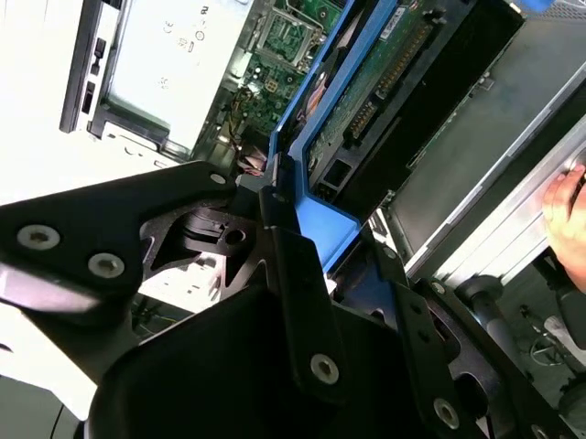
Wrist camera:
i need the depth for the surface at <27, 226>
[a] 8 mm
[b] 17 mm
[c] 33 mm
[d] 66 mm
=> d
The surface at <106, 198> or the surface at <223, 218>, farther from camera?
[a] the surface at <223, 218>
[b] the surface at <106, 198>
=> a
Of the two, the surface at <378, 85> and the surface at <16, 322>, which is closest to the camera?
[a] the surface at <16, 322>
[b] the surface at <378, 85>
=> a
How much distance separates the camera from the surface at <37, 163>?
[a] 305 mm
[b] 796 mm
[c] 493 mm
[d] 1287 mm
=> c
Given 100 mm, is the surface at <185, 350> nearer the camera than that?
[a] No
[b] Yes
=> b
Compute the norm of the vector from the surface at <106, 198> to the surface at <223, 218>.
[a] 56 mm
[b] 33 mm
[c] 20 mm
[d] 95 mm
=> b
I'd like to know the distance between the surface at <37, 163> and the surface at <185, 350>.
[a] 550 mm
[b] 1134 mm
=> a
